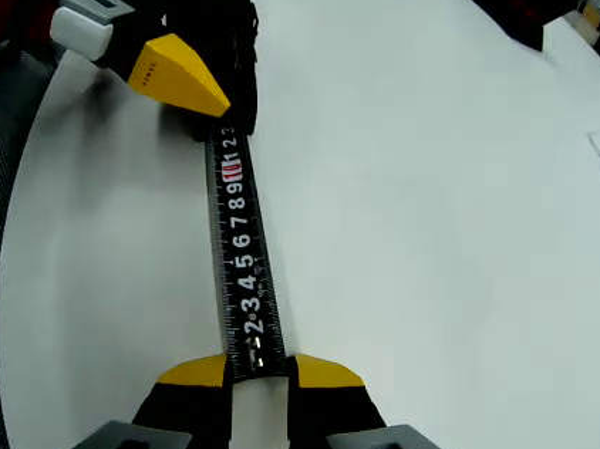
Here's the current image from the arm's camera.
**Is pixel (59, 56) further back in the scene than the blade at (240, 250)? (yes/no)**
Yes

**Is pixel (36, 88) further back in the scene than pixel (63, 357)? (yes/no)**
Yes

**Is pixel (169, 63) further back in the scene than pixel (286, 185)? (yes/no)**
No

